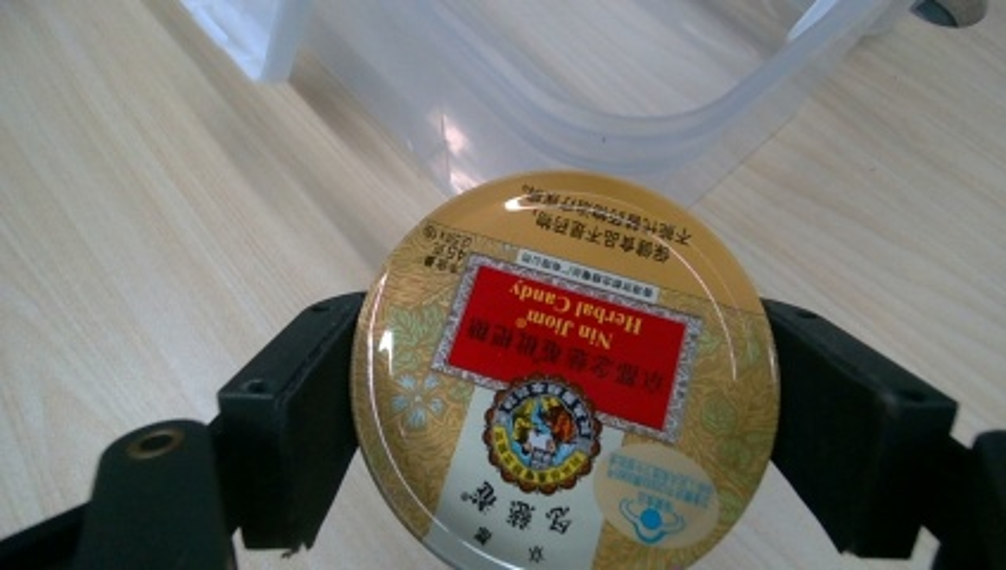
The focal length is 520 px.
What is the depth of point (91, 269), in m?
0.21
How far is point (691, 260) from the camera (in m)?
0.08
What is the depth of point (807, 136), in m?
0.24
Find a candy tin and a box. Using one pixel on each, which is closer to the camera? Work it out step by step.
Candy tin: pixel (568, 385), depth ≈ 7.7 cm
Box: pixel (641, 89), depth ≈ 25.0 cm
Compare the depths: 7.7 < 25.0
Closer to the camera: candy tin
